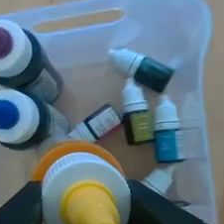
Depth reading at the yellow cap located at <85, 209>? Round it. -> 3in, roughly.
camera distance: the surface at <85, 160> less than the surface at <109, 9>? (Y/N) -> Y
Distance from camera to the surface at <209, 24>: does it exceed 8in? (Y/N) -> Y
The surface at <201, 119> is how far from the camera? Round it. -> 10in or so.
